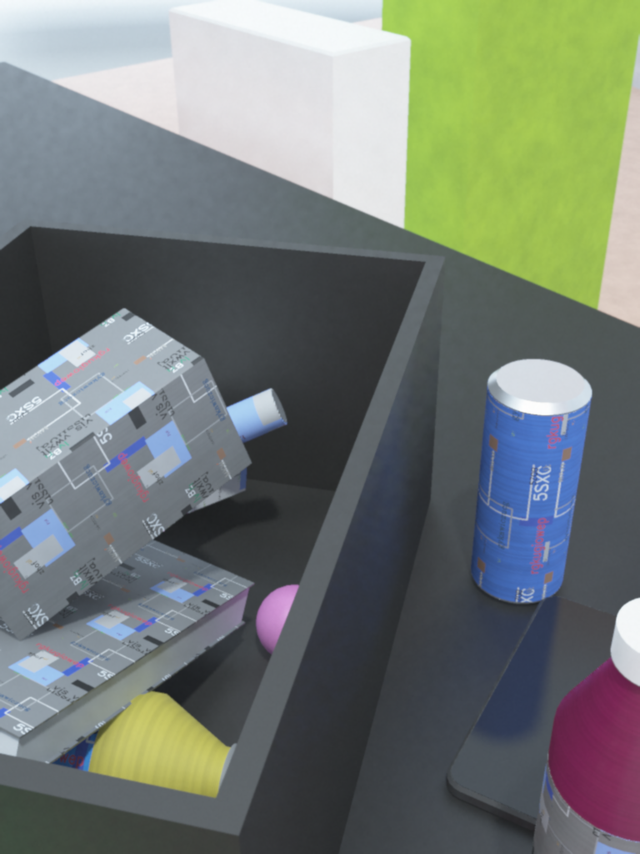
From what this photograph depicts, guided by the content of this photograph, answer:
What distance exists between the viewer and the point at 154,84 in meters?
4.89

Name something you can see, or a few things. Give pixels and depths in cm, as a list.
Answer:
- can (528, 479): 53.1 cm

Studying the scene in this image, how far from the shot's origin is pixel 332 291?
1.944 feet

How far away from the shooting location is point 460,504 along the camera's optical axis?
0.66 m

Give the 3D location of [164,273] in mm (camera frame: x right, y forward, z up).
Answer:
(-93, 614, 92)

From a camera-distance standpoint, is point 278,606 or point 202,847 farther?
point 278,606

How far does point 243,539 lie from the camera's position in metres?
0.63

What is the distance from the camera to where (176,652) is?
0.47 metres

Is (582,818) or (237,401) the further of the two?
(237,401)

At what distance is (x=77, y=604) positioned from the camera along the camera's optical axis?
1.532 ft

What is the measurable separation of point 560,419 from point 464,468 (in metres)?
0.19

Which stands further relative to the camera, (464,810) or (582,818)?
(464,810)

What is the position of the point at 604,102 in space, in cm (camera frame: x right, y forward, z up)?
(47.5, 171.0, 54.1)

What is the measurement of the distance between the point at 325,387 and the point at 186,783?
271mm

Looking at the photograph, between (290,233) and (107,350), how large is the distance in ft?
2.03

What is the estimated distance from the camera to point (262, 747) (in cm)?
28.9

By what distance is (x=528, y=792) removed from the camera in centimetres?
46.7

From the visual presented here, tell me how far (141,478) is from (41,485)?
4.5 cm
